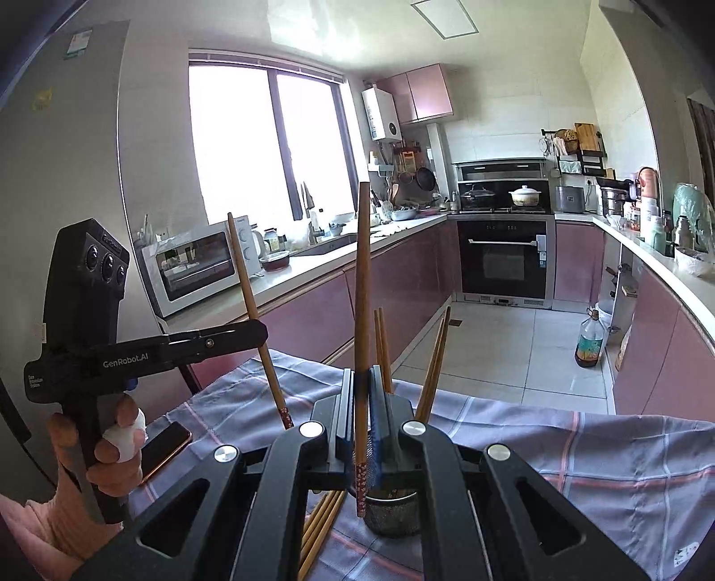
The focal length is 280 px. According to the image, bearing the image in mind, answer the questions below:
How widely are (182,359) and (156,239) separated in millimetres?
1187

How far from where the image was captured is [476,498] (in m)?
0.059

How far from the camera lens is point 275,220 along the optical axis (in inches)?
64.49

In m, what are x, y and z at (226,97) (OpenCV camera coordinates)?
(-0.810, -1.298, 1.151)

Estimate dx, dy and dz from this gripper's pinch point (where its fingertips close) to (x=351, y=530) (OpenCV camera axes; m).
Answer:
(-0.009, 0.197, 0.092)

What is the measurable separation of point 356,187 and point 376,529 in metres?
2.401

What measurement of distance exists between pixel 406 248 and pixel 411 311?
400 mm

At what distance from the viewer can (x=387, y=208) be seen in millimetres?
2173

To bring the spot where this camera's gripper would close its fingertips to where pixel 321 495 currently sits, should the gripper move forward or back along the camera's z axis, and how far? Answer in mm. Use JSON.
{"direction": "forward", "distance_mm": 140}

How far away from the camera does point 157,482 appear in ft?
0.897

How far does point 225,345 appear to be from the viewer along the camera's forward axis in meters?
0.141

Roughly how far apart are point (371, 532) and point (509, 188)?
2.512 meters

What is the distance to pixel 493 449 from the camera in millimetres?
64

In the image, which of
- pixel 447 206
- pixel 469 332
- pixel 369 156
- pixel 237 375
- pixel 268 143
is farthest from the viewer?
pixel 447 206

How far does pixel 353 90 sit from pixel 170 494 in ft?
8.837

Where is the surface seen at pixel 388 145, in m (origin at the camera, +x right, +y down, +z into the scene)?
(0.282, -1.570, 2.275)

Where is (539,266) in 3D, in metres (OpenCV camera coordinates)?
(1.415, -0.341, 1.798)

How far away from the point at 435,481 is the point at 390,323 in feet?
4.833

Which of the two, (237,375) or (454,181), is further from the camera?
(454,181)

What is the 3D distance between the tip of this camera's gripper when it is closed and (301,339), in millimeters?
884

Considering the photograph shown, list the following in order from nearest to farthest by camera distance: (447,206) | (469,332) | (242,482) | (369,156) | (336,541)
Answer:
(242,482) < (336,541) < (469,332) < (369,156) < (447,206)

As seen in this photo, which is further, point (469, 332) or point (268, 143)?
point (469, 332)

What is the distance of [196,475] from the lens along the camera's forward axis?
0.176 feet

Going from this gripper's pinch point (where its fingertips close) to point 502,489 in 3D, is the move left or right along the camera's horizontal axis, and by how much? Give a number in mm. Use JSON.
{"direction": "right", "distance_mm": 33}

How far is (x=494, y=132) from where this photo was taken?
1.941 metres

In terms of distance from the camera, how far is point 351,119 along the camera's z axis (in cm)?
197.3
